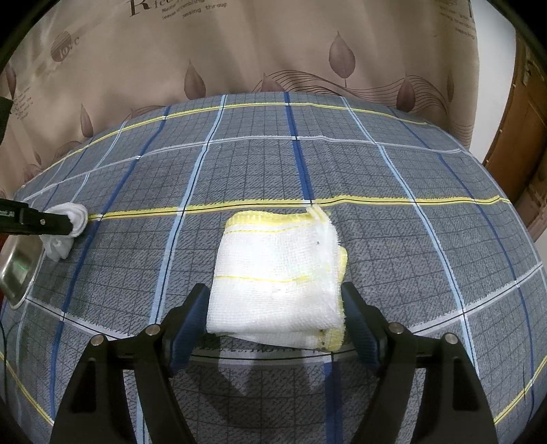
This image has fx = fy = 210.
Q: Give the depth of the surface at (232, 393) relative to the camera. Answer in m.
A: Around 0.081 m.
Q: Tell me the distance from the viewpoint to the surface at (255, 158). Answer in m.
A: Close to 0.200 m.
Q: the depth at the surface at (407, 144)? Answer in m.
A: I'd say 0.229 m.
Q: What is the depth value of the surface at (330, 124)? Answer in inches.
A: The camera is 9.8 in from the surface at (330, 124).
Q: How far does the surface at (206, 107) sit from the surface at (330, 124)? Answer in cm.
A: roughly 19.9 cm
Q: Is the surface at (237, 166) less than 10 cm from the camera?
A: No.
